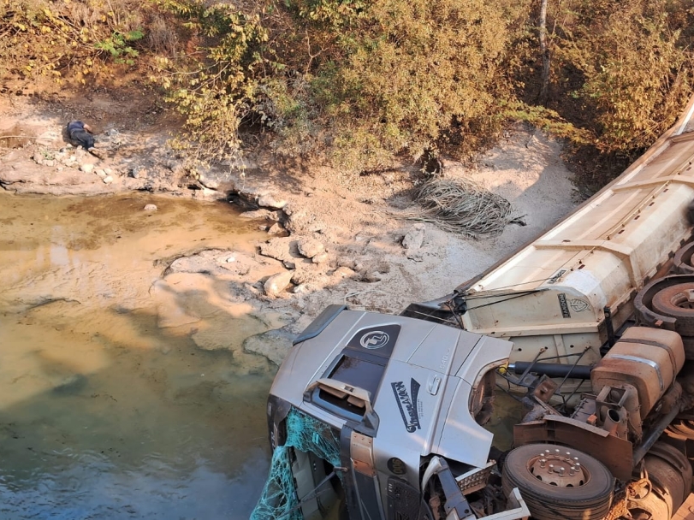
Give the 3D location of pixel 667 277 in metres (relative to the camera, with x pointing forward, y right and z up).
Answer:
(5.43, 2.95, -0.16)

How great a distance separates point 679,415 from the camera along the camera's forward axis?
506 centimetres

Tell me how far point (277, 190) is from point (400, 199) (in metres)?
2.48

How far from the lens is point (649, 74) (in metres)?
10.3

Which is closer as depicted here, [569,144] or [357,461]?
[357,461]

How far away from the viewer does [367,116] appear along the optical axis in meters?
11.1

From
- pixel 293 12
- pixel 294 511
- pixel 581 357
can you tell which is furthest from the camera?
pixel 293 12

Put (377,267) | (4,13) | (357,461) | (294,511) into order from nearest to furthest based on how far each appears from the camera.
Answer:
(357,461) < (294,511) < (377,267) < (4,13)

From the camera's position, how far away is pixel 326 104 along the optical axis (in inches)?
444

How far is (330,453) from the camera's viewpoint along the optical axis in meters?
4.38

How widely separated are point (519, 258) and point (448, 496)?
4.17m

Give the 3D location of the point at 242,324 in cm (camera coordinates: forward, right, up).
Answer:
(823, -141, -88)

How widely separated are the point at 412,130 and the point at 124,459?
25.2 feet

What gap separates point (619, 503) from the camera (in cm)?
375

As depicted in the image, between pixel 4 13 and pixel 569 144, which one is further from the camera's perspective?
pixel 4 13

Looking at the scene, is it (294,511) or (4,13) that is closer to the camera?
(294,511)

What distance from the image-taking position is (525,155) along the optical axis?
1206cm

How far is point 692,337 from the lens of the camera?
4.66 m

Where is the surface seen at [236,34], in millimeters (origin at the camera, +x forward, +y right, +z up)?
(10989, -1993, 4085)

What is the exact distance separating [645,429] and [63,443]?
5578 millimetres

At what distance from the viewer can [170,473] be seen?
19.6ft

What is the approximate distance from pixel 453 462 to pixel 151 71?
1499cm

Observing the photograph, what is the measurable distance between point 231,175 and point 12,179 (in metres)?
4.49
